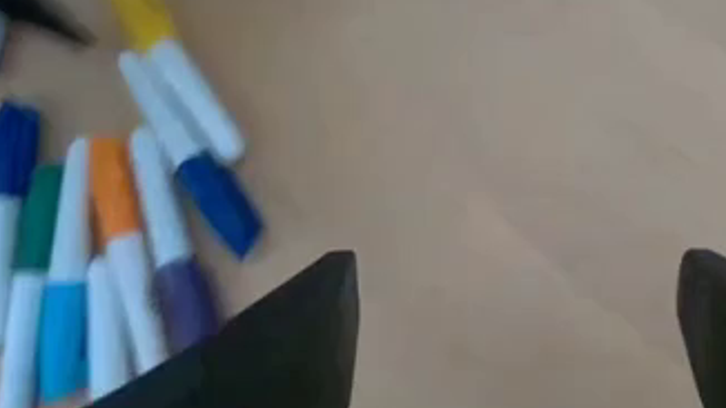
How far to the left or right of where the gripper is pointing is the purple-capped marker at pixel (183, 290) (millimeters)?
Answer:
For the purple-capped marker at pixel (183, 290): 104 mm left.
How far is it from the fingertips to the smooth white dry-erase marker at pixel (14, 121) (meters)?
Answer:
My estimate: 0.228 m.
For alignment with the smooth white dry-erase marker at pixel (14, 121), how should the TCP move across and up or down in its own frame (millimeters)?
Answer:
The alignment correction needed for the smooth white dry-erase marker at pixel (14, 121) in the gripper's frame is 172 mm left and 20 mm down.
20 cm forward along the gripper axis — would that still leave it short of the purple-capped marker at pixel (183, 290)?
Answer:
no
